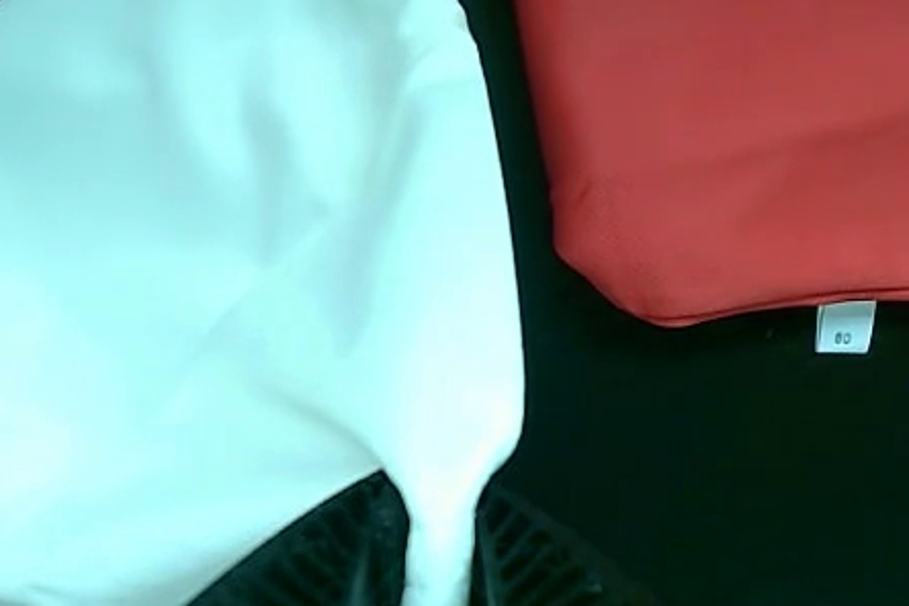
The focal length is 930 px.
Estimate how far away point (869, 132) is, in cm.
21.9
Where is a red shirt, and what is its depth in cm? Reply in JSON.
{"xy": [799, 93], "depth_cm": 21.7}
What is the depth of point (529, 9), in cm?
21.7
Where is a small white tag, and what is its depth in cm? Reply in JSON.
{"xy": [838, 324], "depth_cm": 24.7}
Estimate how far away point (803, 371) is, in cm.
24.9
